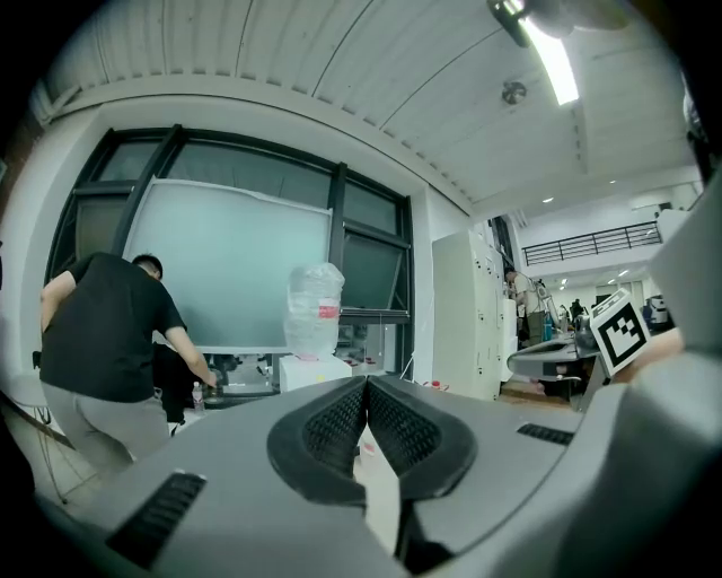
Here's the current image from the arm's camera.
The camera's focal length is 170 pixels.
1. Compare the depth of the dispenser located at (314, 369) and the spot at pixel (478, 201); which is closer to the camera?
dispenser located at (314, 369)
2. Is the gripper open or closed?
Closed, with the fingertips touching
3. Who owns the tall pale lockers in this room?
The photo can't show who owns the lockers, so I can't tell.
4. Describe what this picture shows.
A gripper's wide-angle view of an indoor workspace, with a person in a black T-shirt bending over near a window, a large water jug on a white base, tall pale lockers, and a busy room in the background.
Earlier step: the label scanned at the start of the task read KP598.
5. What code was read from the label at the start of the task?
KP598
